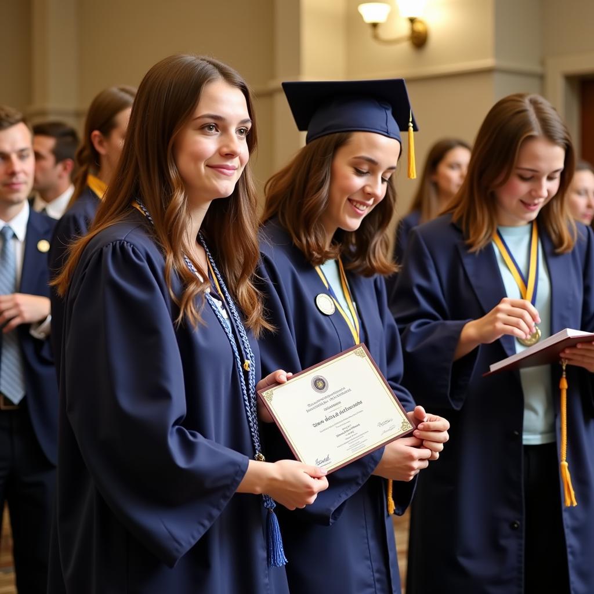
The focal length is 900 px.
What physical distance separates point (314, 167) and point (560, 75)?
4.54 metres

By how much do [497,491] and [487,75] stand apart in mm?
4258

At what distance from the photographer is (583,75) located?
6.34 m

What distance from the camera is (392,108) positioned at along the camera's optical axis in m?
2.47

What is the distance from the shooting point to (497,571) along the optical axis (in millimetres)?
2633

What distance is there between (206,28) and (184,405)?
21.7 feet

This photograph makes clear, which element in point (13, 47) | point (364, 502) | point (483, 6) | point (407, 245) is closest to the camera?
point (364, 502)

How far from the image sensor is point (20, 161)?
320 cm

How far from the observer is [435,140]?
666 centimetres

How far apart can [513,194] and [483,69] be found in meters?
3.84

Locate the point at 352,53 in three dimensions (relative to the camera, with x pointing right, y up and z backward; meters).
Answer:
(0.44, 1.93, -7.14)

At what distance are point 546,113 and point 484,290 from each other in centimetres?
56

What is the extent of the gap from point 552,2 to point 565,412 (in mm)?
4630

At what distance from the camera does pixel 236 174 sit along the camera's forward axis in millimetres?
1878

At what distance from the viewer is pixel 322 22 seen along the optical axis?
699cm

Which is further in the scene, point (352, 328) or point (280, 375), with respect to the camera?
point (352, 328)

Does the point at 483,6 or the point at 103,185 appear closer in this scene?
the point at 103,185

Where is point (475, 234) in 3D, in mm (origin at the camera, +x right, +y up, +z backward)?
(544, 190, -2750)

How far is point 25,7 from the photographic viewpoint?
929 centimetres

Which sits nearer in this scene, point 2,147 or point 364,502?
point 364,502

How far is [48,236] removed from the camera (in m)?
3.17

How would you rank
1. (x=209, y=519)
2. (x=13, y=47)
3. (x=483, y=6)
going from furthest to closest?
(x=13, y=47) → (x=483, y=6) → (x=209, y=519)

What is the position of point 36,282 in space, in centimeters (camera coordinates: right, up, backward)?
(-90, 5, -313)
